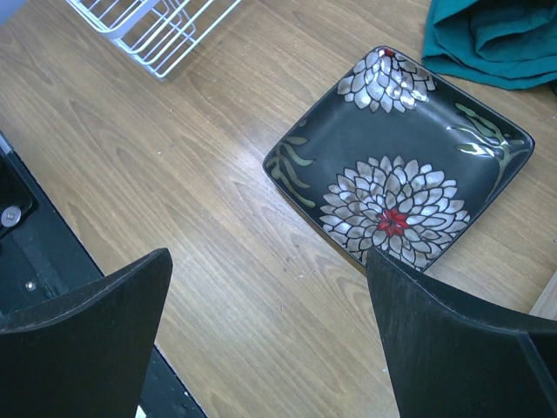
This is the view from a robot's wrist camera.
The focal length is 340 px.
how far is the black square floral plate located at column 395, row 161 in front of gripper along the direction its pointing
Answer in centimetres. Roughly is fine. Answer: Roughly 18 centimetres.
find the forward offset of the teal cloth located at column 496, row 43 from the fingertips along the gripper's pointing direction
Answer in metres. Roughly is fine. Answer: Looks like 0.28 metres.
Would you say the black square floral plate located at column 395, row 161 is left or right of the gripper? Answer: It's right for the black square floral plate located at column 395, row 161.
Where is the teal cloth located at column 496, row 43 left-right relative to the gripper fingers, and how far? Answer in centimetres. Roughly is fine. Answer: 23 centimetres to the right.
